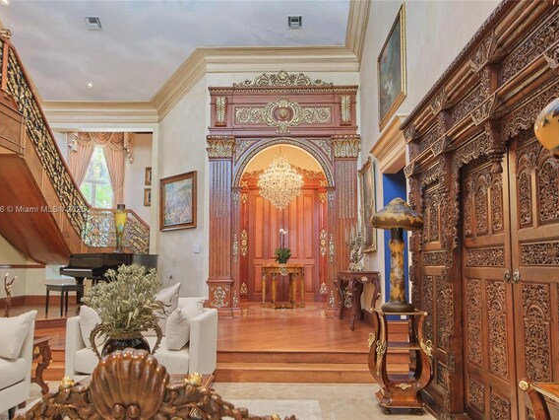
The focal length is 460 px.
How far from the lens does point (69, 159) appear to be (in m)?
12.1

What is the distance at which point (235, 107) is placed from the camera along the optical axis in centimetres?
886

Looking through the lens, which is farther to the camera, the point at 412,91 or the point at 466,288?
the point at 412,91

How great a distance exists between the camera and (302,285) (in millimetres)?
10272

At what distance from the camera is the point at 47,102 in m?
10.4

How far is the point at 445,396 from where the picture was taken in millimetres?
3653

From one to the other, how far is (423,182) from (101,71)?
7671mm

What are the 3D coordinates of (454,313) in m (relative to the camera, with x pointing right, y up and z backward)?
(1.38, -0.81, -3.62)

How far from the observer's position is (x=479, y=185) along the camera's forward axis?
337cm

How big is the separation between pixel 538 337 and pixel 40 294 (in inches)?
387

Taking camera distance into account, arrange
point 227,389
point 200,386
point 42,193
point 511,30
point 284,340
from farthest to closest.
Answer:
point 42,193 → point 284,340 → point 227,389 → point 511,30 → point 200,386

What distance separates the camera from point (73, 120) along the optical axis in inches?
413

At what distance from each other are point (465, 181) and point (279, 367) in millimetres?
2913

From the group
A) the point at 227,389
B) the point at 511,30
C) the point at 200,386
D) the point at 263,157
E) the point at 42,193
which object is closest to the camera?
the point at 200,386

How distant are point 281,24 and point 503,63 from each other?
6033 mm

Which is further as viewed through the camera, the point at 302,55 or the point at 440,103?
the point at 302,55

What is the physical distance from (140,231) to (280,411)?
309 inches

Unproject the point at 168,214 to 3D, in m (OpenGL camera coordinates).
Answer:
(-2.32, -0.09, -9.56)

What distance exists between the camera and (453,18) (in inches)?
151

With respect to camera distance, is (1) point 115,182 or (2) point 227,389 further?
(1) point 115,182

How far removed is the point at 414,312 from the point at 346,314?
170 inches

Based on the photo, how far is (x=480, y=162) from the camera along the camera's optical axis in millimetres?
3329

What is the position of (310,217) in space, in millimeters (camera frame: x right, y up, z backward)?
(791, -188, -11689)
